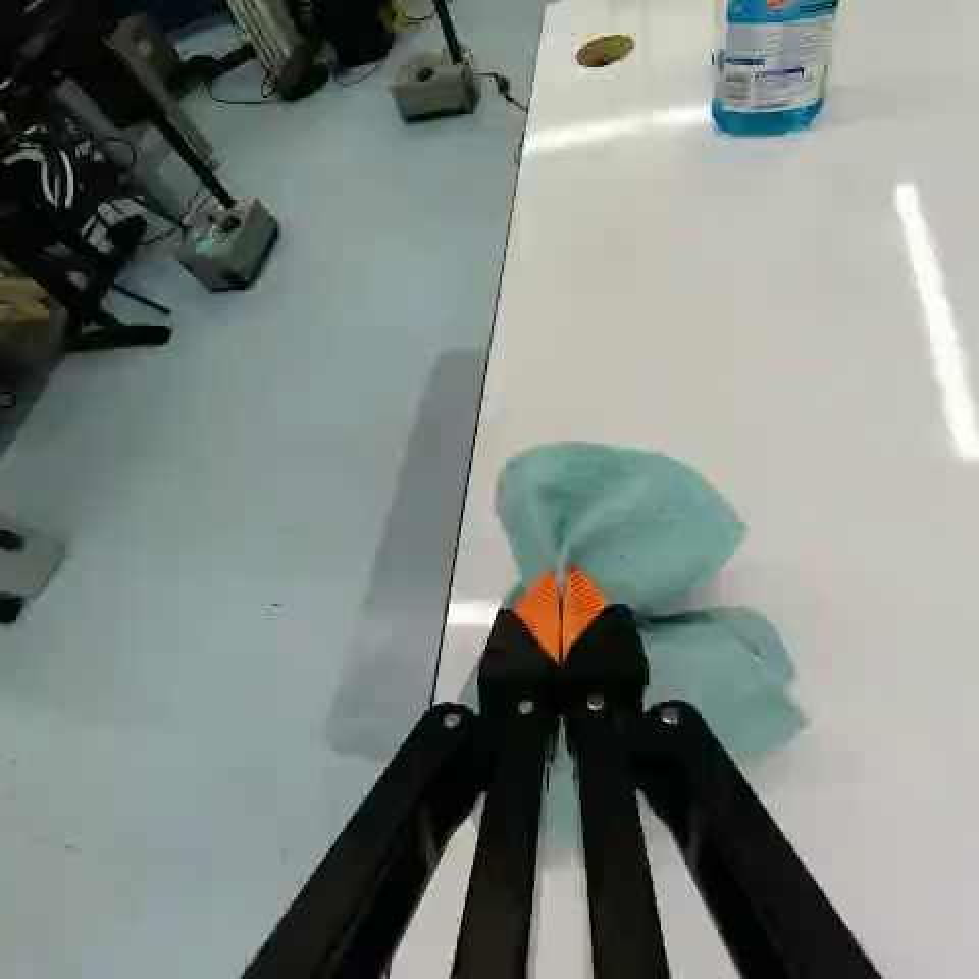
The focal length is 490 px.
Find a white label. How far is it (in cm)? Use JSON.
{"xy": [774, 68], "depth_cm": 45.4}
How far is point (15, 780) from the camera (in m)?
1.231
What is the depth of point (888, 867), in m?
0.231
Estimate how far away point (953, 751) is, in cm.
24.7
